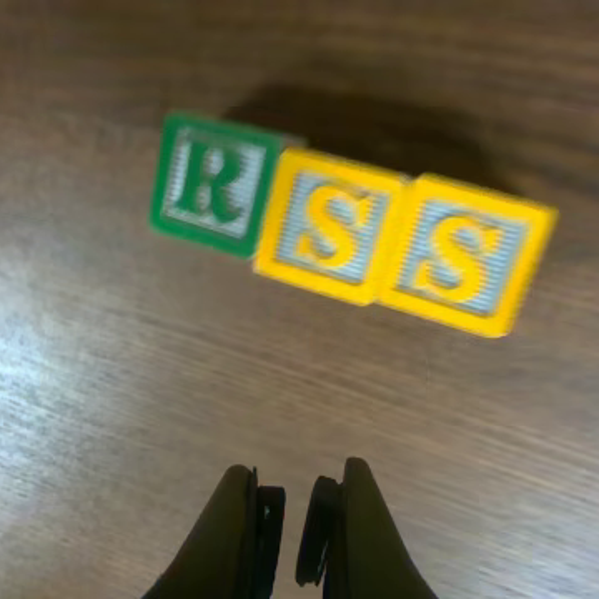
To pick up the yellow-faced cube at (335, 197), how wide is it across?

3.0 cm.

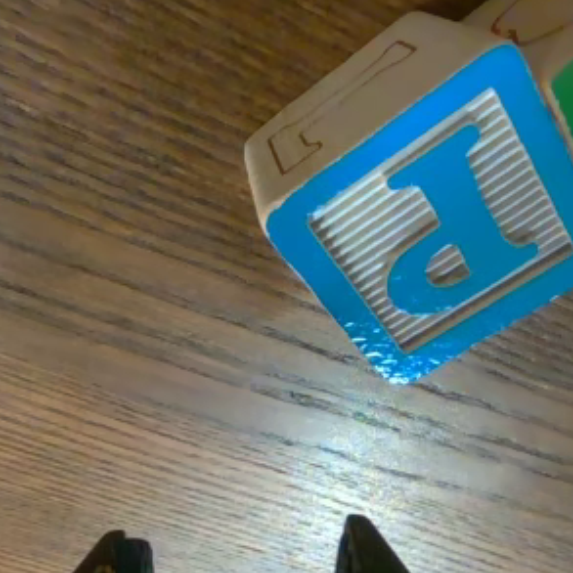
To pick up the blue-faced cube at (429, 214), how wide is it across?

3.0 cm.

